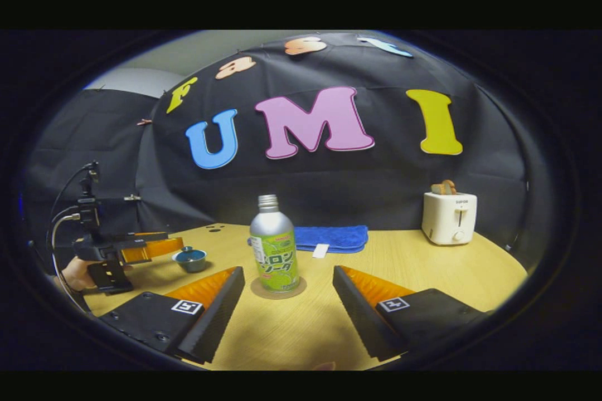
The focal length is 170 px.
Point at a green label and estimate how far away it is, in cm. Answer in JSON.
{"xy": [273, 250], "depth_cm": 22.0}
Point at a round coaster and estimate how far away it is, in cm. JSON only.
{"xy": [280, 295], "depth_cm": 23.9}
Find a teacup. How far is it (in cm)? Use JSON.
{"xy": [190, 258], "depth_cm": 31.5}
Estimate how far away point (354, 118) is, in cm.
39.3
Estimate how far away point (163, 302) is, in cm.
6.2
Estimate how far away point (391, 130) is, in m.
0.363
